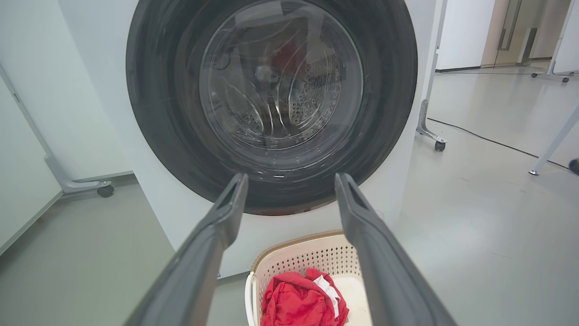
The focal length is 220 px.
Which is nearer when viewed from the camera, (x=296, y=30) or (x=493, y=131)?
(x=296, y=30)

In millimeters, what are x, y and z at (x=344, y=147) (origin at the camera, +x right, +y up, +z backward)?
(118, 54, -478)

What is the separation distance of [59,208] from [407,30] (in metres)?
1.46

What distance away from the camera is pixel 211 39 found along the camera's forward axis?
0.33 metres

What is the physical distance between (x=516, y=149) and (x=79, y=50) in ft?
5.41

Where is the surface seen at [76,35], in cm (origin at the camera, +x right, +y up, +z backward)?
(-30.9, 19.9, -29.7)

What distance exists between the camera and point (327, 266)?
56.7 centimetres

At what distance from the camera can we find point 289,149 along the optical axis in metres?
0.49

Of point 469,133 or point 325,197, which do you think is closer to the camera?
point 325,197

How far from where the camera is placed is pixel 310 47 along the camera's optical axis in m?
0.40

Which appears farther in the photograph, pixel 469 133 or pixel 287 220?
pixel 469 133

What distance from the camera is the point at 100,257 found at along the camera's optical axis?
0.71 meters

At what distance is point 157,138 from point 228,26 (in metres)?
0.22

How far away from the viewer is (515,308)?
47.3 cm

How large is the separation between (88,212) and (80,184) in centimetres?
29.0

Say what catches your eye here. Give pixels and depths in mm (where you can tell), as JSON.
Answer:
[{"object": "basket", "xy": [316, 258], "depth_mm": 554}, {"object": "black cable", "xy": [511, 147]}]

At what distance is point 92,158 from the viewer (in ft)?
3.66

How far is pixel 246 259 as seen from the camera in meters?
0.61
